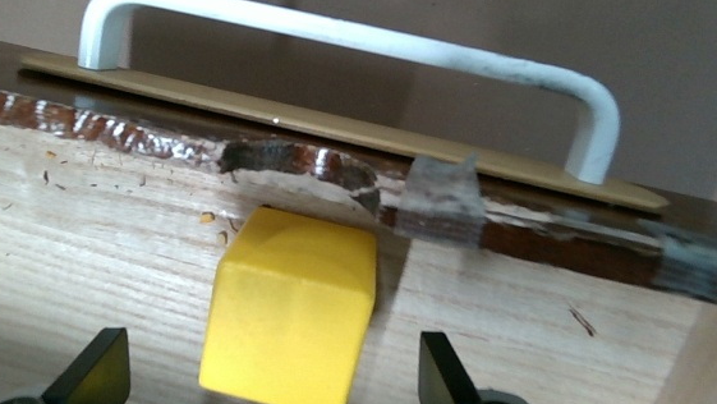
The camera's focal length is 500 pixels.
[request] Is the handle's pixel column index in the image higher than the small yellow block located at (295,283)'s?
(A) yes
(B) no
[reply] B
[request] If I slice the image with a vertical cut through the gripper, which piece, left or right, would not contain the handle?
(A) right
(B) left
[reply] A
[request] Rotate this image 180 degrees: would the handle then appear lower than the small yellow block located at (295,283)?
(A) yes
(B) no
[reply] A
